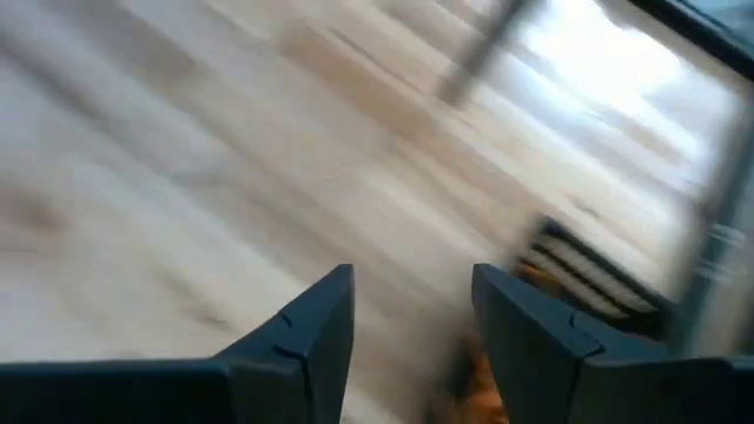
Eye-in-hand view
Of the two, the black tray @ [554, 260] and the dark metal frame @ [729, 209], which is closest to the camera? the black tray
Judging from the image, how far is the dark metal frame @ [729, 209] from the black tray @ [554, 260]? 18.5 centimeters
